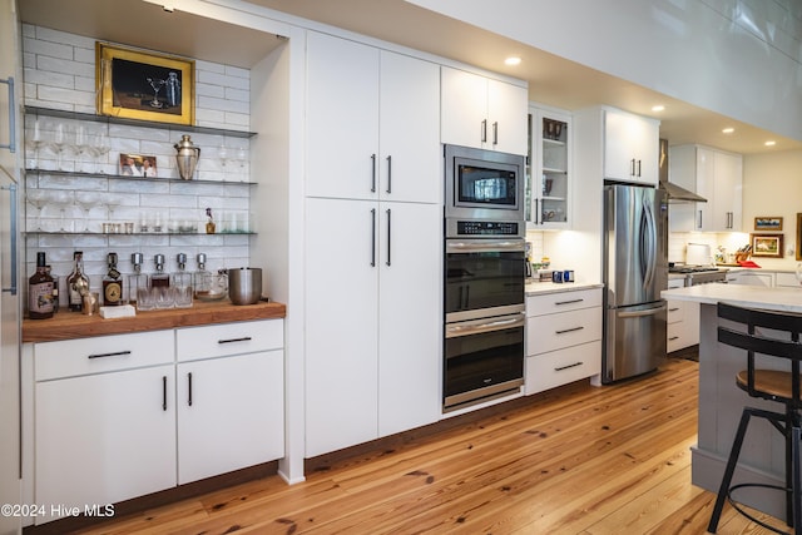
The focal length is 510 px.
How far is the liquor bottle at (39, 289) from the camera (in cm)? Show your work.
Endpoints: (41, 251), (40, 318)
Actual span ≈ 29.2 cm
Apparent span = √((41 - 40)² + (318 - 251)²) = 67 px
Depth = focal length · actual span / apparent span = 510 · 29.2 / 67 = 222.3 cm
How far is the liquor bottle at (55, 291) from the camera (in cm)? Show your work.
Endpoints: (49, 264), (58, 310)
Actual span ≈ 21.6 cm
Apparent span = √((58 - 49)² + (310 - 264)²) = 47 px
Depth = focal length · actual span / apparent span = 510 · 21.6 / 47 = 234.4 cm
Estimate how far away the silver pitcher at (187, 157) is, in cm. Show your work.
Endpoints: (184, 134), (192, 179)
Actual span ≈ 24.4 cm
Apparent span = √((192 - 184)² + (179 - 134)²) = 46 px
Depth = focal length · actual span / apparent span = 510 · 24.4 / 46 = 270.5 cm
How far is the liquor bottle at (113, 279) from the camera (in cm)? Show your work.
Endpoints: (112, 252), (112, 305)
Actual span ≈ 26.4 cm
Apparent span = 305 - 252 = 53 px
Depth = focal length · actual span / apparent span = 510 · 26.4 / 53 = 254.0 cm
